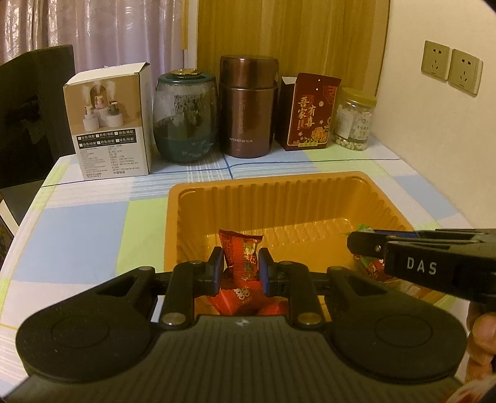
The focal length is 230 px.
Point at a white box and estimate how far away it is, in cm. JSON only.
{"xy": [107, 101], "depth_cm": 28.9}
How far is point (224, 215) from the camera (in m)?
0.28
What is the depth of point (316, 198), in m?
0.30
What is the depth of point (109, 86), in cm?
27.6
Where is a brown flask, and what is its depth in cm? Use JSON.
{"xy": [247, 79], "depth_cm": 36.8}
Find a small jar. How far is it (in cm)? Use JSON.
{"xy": [353, 108], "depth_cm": 46.5}
